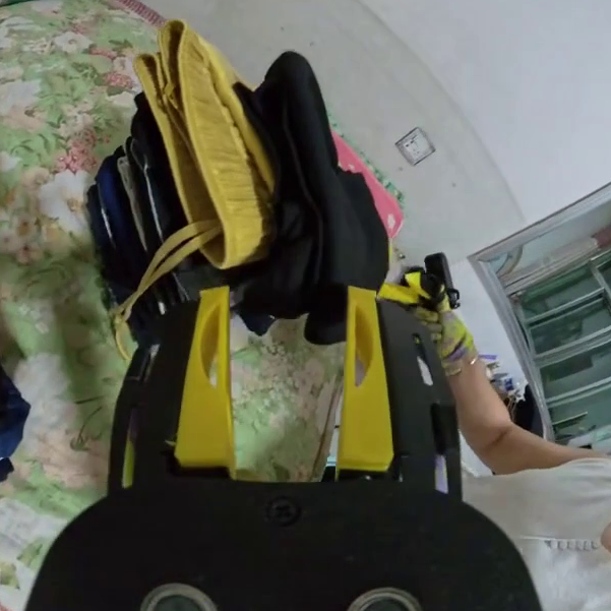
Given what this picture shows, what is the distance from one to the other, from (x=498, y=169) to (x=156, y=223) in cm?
100.9

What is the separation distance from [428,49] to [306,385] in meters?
0.96

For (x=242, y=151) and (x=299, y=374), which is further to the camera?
(x=299, y=374)

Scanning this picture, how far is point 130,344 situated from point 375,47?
0.97 metres

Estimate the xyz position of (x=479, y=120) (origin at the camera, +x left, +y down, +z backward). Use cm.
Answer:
(-54.2, -55.9, -67.2)

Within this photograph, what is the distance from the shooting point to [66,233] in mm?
327

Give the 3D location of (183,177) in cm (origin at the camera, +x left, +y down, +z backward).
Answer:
(8.0, -8.4, -16.6)

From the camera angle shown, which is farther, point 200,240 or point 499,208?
point 499,208

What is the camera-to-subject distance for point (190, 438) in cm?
6.5

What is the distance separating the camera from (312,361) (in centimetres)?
57.7

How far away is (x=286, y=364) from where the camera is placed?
1.734 feet

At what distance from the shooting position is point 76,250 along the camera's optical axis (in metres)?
0.33

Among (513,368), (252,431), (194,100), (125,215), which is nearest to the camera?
(194,100)

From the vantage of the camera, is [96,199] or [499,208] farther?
[499,208]

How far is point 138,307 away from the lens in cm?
31.8

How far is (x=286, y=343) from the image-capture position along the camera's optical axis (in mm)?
546

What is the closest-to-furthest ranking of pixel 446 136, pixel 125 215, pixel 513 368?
pixel 125 215, pixel 446 136, pixel 513 368

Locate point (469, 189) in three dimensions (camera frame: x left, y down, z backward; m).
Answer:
(-0.563, -0.388, -0.837)

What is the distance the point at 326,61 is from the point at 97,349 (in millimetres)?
961

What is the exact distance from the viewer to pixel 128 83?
48.2 centimetres

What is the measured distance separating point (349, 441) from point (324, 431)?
535 mm

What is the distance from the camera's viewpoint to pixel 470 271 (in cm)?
105.1

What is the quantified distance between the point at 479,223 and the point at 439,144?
321mm
